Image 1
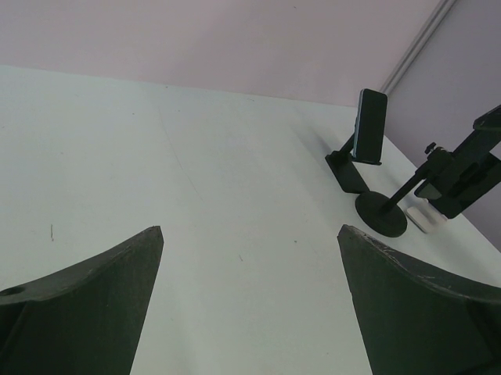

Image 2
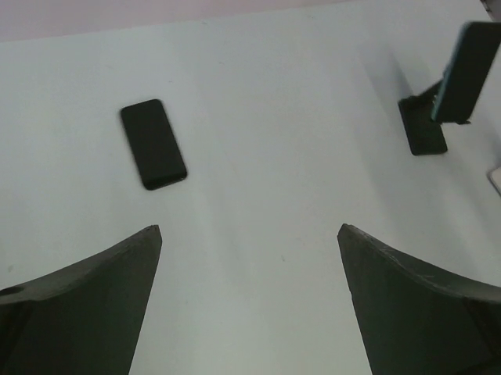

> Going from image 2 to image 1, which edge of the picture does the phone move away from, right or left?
left
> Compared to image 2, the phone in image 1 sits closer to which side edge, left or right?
right
